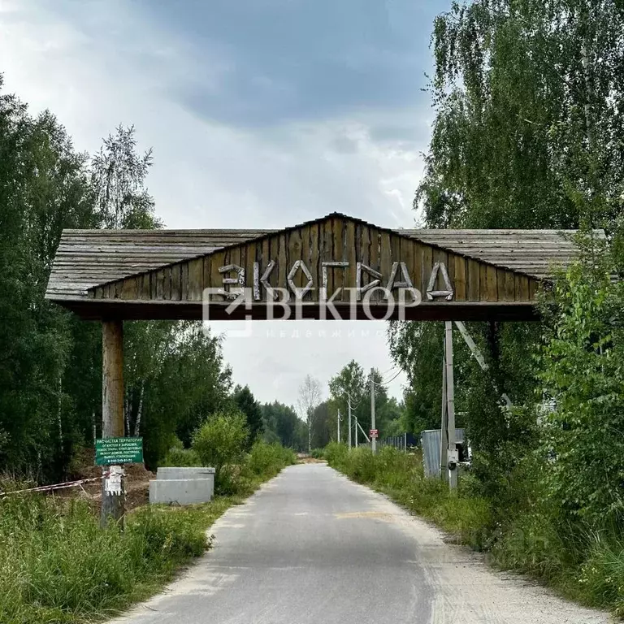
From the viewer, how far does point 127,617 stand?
789 cm

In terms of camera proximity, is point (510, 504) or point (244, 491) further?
point (244, 491)

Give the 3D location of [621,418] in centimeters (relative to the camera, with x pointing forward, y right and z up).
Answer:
(859, 328, -113)

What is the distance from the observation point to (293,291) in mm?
11422

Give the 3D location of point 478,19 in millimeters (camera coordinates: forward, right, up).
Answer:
(22688, 4660, 8214)

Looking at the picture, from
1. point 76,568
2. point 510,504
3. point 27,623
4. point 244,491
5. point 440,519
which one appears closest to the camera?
point 27,623

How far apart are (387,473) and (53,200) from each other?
52.1 feet

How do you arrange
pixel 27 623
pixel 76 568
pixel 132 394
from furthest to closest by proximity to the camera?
pixel 132 394
pixel 76 568
pixel 27 623

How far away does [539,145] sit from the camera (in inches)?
785

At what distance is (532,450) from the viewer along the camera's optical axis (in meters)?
10.2

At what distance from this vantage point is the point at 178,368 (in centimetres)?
3688

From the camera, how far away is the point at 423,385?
27359 millimetres

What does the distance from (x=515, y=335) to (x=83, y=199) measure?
18932 mm

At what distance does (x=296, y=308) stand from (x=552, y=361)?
3726 millimetres

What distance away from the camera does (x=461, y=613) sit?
801cm

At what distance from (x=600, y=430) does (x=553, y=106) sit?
12830 millimetres

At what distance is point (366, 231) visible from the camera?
38.3 ft

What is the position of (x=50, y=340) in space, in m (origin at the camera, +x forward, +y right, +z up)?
(23.59, -7.62, -0.82)

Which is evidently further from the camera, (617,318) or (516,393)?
(516,393)

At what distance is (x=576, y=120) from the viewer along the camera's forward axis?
1866 cm

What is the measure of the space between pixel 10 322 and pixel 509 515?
16.7m

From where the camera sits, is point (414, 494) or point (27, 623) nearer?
point (27, 623)

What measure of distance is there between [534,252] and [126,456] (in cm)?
689
